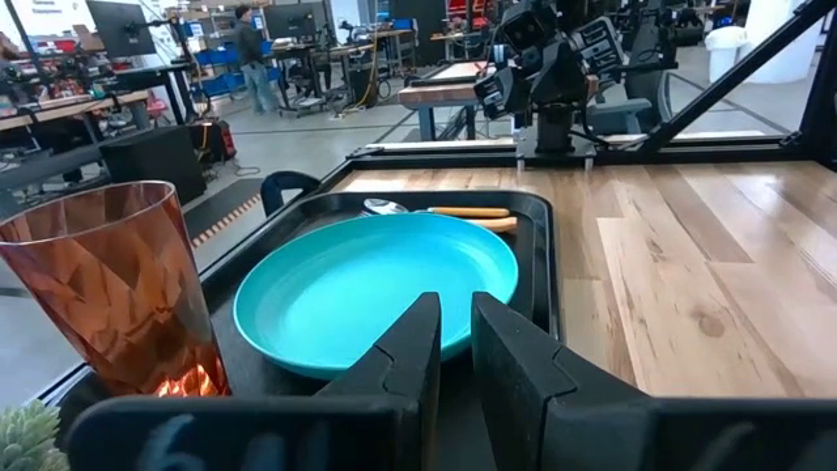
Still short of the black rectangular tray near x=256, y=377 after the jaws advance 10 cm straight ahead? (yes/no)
Yes.
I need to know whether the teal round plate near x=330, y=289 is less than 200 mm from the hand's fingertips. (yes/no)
No.
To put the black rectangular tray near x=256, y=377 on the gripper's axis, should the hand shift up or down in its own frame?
Down.
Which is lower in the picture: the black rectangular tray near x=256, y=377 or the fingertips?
The black rectangular tray near x=256, y=377.
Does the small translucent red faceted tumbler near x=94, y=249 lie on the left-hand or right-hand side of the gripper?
Left.
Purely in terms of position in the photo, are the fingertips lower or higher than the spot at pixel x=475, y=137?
Lower.
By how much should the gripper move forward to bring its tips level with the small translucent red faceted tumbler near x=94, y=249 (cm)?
About 9.9 cm.
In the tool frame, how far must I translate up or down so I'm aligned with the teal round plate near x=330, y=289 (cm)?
13.6 cm down.
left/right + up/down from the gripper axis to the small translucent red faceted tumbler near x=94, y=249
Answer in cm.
17.5 cm to the left, 2.1 cm down.
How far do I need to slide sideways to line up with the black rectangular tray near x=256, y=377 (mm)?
137 mm to the left.
